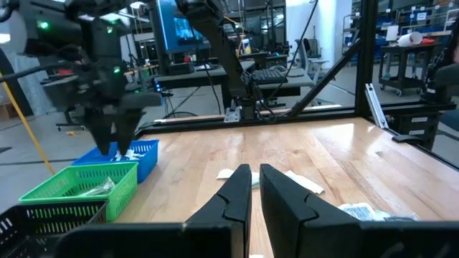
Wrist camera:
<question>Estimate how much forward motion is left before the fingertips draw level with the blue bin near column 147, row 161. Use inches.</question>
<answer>roughly 13.6 inches</answer>
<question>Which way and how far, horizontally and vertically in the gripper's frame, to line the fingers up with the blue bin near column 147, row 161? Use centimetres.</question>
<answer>left: 19.1 centimetres and down: 17.4 centimetres</answer>
